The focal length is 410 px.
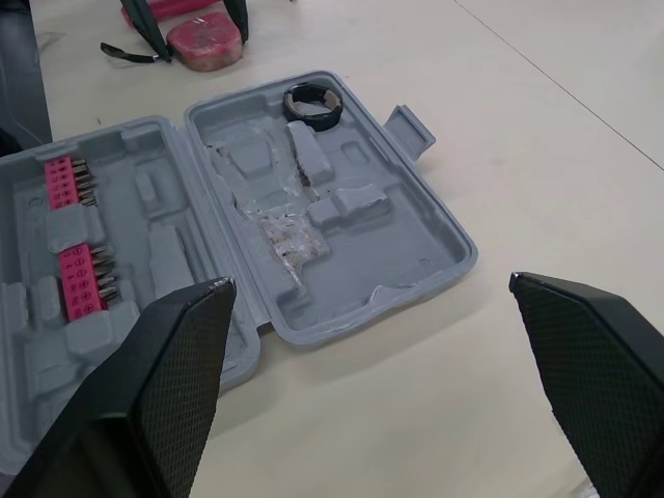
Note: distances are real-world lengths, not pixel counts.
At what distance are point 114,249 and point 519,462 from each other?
24.1 cm

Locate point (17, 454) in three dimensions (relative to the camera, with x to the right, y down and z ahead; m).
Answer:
(-0.134, 0.086, 0.171)

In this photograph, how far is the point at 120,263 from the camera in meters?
0.232

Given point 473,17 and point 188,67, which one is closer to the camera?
point 188,67

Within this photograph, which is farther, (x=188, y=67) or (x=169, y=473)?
(x=188, y=67)

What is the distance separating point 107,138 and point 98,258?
0.097 m

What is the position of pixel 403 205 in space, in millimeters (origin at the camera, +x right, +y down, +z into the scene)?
(43, -29, 258)

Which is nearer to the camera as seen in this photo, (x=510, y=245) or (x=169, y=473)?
(x=169, y=473)

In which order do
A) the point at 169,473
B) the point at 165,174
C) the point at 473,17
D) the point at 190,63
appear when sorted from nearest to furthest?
1. the point at 169,473
2. the point at 165,174
3. the point at 190,63
4. the point at 473,17

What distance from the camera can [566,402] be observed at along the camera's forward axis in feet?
0.263

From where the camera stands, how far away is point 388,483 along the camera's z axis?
0.596 feet

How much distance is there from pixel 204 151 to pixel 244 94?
0.193ft

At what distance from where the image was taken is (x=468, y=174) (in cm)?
28.7

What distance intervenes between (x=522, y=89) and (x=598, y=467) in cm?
34.5

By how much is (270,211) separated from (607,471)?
215 millimetres

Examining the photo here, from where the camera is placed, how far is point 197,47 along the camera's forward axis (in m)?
0.340

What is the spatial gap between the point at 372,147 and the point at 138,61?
0.231 metres

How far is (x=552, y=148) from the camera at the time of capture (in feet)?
1.005

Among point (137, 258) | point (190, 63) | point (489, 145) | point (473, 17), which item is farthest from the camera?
point (473, 17)

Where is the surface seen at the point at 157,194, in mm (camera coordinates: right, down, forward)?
(-113, -36, 259)

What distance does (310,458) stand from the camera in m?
0.185

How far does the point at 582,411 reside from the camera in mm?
75

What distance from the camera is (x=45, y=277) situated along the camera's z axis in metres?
0.216
